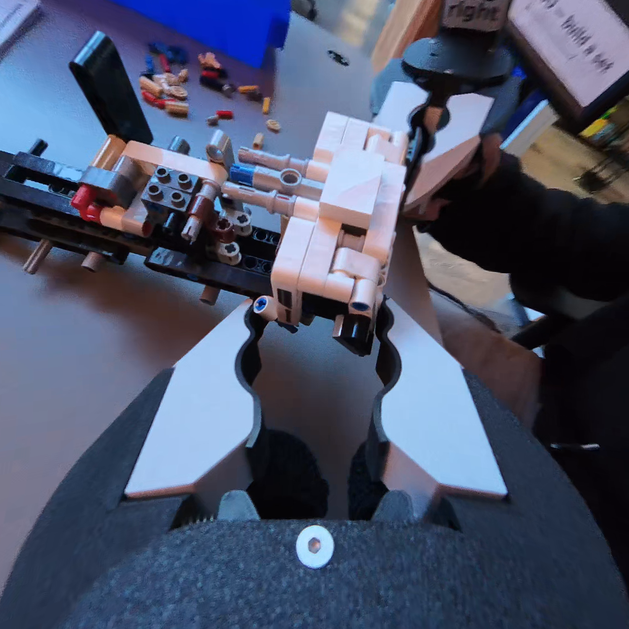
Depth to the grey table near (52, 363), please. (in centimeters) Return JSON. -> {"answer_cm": 13.7}
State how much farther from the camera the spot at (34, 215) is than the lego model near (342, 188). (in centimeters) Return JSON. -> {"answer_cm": 4.4}
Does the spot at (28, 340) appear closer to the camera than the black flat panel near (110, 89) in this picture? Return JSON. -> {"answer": false}
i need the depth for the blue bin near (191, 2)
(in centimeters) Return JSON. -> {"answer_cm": 30.4}
